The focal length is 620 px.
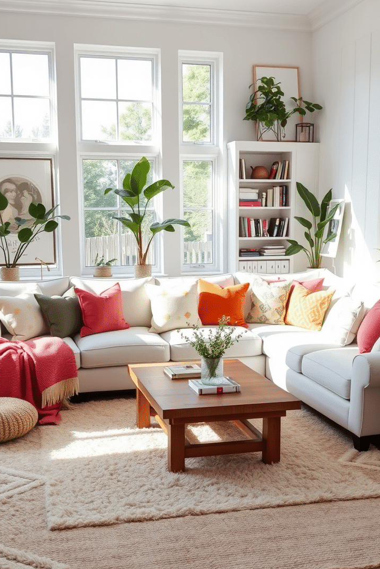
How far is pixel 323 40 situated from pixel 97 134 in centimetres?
276

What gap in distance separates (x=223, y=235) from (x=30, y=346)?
10.9ft

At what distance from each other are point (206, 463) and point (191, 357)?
139 cm

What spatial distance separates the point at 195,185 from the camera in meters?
7.22

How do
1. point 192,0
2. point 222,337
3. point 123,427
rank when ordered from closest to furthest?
point 123,427, point 222,337, point 192,0

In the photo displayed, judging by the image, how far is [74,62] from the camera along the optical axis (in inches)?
265

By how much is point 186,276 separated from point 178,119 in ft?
5.91

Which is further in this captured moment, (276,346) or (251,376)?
(276,346)

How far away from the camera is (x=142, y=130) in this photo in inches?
279

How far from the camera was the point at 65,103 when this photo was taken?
674 centimetres

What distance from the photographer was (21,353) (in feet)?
13.9

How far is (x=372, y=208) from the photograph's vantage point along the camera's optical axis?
596cm

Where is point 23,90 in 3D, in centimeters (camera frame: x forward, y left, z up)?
(681, 183, 213)

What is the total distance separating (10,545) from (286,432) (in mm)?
1978

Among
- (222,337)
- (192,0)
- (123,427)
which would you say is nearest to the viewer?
(123,427)

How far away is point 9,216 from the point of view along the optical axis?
685 centimetres

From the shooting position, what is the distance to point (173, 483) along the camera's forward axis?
3.17 metres

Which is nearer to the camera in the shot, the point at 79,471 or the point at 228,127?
the point at 79,471

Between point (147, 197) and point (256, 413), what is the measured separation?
3435 millimetres

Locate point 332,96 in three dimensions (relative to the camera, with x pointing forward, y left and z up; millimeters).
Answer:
(6734, -1568, 2070)

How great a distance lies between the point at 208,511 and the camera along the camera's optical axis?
2.88m

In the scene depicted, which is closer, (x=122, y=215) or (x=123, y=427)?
(x=123, y=427)

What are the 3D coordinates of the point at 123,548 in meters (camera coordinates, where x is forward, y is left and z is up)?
(2.56, 0.27, -1.09)
